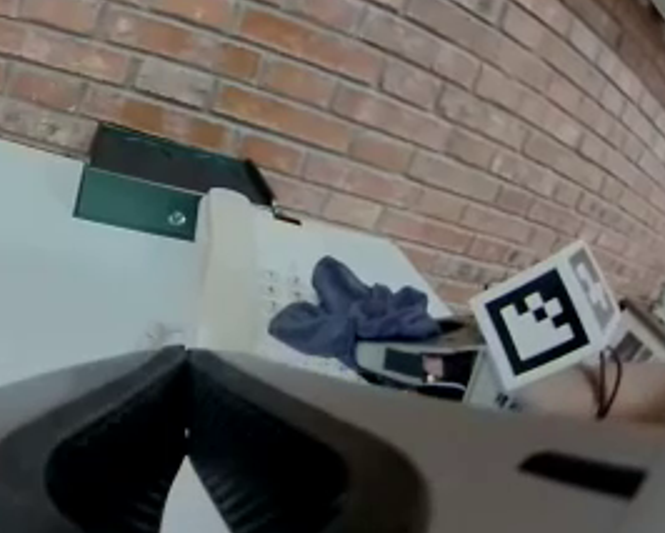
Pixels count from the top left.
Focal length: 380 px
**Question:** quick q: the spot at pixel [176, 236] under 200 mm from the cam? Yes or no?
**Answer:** no

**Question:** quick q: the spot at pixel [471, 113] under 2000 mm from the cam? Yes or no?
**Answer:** yes

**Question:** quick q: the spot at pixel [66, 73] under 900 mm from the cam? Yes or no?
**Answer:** yes

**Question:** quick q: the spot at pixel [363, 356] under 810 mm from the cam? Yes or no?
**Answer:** yes

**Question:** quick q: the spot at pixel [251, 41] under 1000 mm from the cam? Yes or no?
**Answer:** yes

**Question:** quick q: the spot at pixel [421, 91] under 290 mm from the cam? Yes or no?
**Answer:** no

